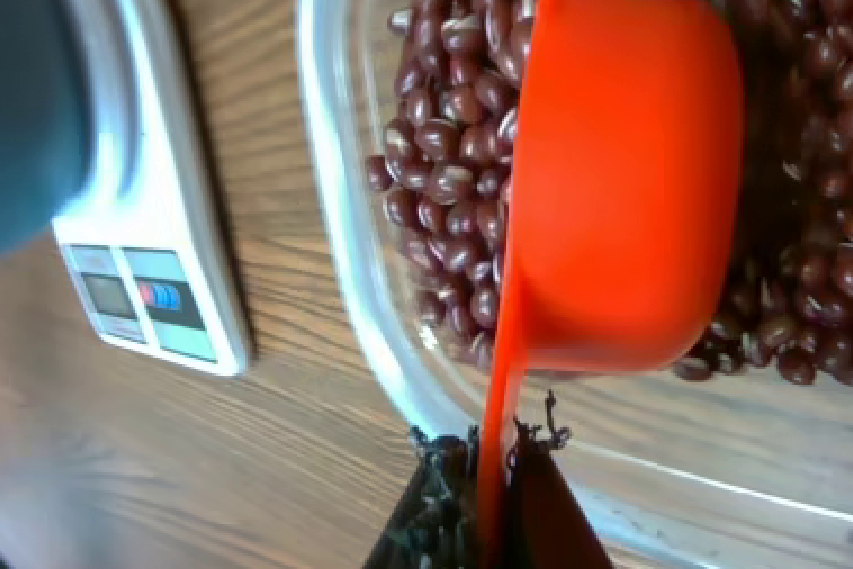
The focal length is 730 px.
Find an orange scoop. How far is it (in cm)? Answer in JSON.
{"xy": [631, 109], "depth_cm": 8.7}
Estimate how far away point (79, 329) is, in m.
0.48
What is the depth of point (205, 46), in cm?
30.0
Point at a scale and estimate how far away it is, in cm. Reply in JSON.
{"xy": [136, 228], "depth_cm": 32.8}
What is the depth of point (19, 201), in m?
0.28
